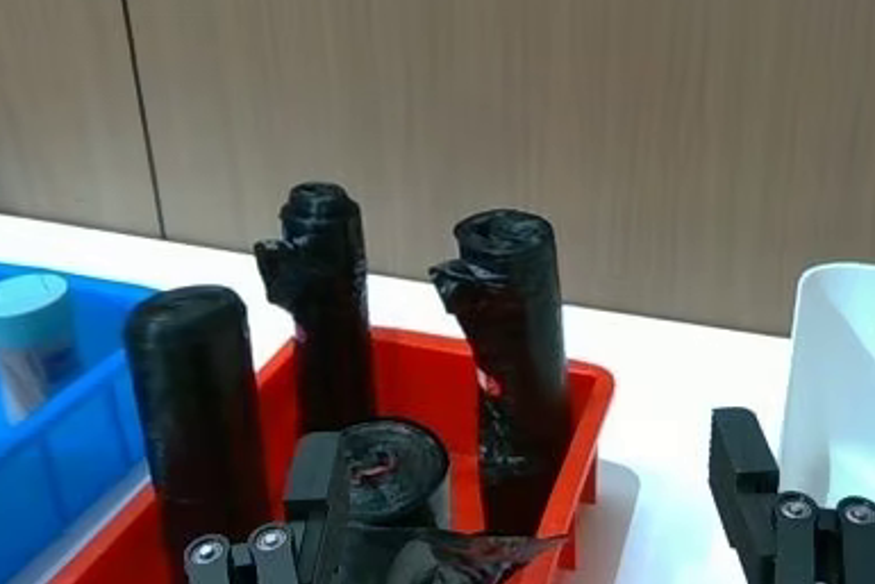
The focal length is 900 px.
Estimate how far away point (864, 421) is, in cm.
48.5
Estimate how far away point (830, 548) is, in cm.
13.4
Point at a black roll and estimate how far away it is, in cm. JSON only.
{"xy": [189, 360], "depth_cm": 32.2}
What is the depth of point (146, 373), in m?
0.324
